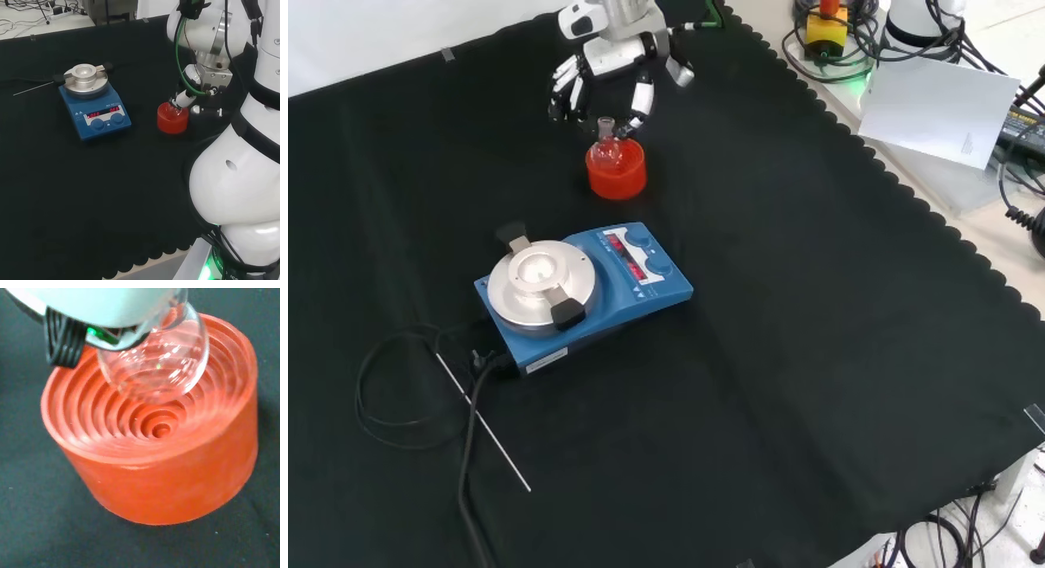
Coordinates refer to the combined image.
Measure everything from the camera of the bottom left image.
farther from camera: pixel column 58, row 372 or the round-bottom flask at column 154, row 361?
Pixel column 58, row 372, I'd say.
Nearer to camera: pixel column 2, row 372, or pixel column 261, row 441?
Going with pixel column 261, row 441.
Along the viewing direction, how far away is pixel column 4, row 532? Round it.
That's 7 inches.
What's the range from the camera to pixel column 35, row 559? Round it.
7 inches, roughly.
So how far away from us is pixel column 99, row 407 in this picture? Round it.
7 inches, roughly.
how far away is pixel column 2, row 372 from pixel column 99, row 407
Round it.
That's roughly 5 inches.
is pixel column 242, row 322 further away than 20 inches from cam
No
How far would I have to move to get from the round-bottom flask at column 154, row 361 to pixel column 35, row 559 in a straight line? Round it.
4 inches
